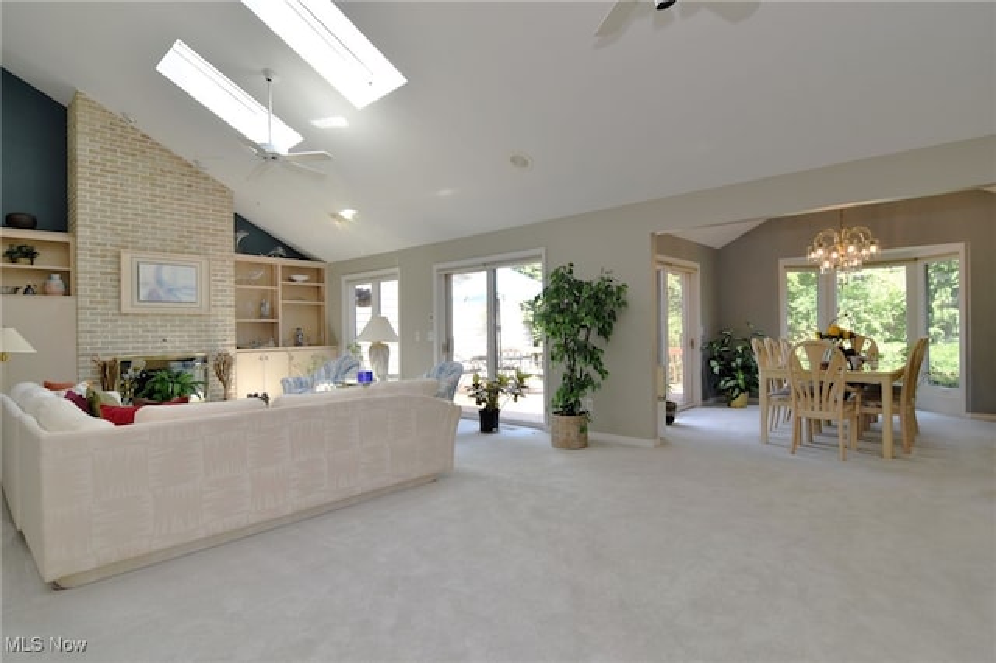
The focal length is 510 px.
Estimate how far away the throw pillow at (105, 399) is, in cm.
302.9
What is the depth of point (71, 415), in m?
2.40
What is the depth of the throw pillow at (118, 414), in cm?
262.7
